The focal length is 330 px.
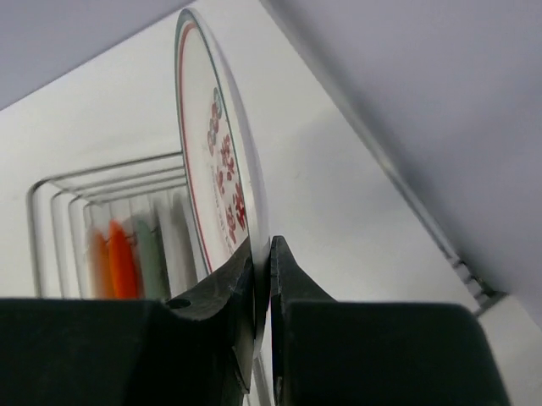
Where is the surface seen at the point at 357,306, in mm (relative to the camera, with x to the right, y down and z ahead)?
(8, 11, 34)

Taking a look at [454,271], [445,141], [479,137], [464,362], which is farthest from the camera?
[454,271]

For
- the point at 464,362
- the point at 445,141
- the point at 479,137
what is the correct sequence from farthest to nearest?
the point at 445,141, the point at 479,137, the point at 464,362

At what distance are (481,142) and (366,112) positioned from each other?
0.736 ft

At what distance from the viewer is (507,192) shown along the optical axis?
37.8 cm

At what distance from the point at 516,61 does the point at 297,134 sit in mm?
323

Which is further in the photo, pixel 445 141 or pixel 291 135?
pixel 291 135

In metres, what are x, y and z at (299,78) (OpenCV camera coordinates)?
(0.041, -0.218, 0.574)

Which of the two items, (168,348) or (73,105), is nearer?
(168,348)

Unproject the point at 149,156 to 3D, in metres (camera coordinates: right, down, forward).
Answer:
(-0.208, -0.079, 0.547)

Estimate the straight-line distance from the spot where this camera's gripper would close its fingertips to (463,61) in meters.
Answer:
0.317

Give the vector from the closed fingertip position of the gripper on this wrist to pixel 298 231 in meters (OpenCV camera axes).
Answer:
(0.042, 0.025, 0.382)

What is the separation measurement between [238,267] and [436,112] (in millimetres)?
400

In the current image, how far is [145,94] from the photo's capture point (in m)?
0.566

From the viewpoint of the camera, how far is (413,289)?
0.519 metres

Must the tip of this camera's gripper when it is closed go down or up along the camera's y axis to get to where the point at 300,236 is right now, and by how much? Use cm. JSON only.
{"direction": "down", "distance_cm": 3.2}

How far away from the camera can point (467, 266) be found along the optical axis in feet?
1.769

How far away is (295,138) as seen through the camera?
556mm

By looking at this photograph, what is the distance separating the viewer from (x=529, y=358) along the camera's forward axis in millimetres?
491

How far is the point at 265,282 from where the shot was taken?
0.300ft

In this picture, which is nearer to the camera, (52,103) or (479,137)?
(479,137)

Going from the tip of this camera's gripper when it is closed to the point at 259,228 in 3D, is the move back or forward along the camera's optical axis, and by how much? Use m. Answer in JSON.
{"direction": "back", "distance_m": 0.036}

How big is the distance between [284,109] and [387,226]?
0.257 meters

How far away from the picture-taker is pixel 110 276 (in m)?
0.395

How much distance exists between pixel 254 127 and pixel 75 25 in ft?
1.004

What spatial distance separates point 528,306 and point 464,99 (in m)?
0.319

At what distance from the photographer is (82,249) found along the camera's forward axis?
524mm
